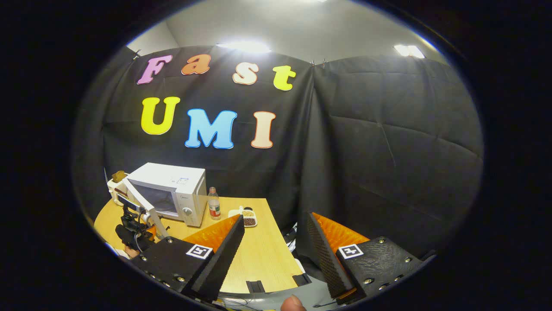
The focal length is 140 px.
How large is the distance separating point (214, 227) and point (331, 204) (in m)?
0.79

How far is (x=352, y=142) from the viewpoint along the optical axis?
0.66 m

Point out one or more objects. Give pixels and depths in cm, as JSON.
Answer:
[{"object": "microwave", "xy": [183, 188], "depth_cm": 46.2}]

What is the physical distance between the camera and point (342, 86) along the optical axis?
728 mm

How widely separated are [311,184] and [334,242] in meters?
0.77

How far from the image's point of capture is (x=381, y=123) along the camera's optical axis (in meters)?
0.51

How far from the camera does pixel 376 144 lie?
0.54 metres

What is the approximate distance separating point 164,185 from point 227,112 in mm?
637

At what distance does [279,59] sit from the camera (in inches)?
35.67

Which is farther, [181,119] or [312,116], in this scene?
[312,116]

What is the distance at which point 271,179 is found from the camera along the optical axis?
38.65 inches

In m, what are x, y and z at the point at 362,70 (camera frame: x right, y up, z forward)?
(0.560, 0.651, 0.578)

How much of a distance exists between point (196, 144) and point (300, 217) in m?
0.88

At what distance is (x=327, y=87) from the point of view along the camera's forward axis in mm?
840

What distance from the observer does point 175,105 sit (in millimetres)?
676

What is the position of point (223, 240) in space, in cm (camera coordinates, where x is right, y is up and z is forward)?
(-4.3, -7.4, 8.6)

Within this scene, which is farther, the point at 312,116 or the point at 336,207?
the point at 312,116

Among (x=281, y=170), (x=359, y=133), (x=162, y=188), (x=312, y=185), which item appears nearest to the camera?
(x=162, y=188)
